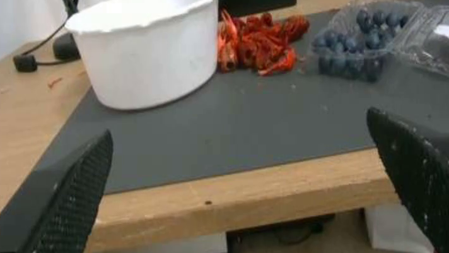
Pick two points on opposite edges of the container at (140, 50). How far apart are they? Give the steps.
Physical size ~ 17.8 cm
Edges: (85, 66), (217, 28)
Size in the image = sqrt((217 - 85)**2 + (66 - 28)**2) = 137 px
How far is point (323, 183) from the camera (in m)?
0.250
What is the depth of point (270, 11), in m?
0.702
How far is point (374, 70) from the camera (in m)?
0.363
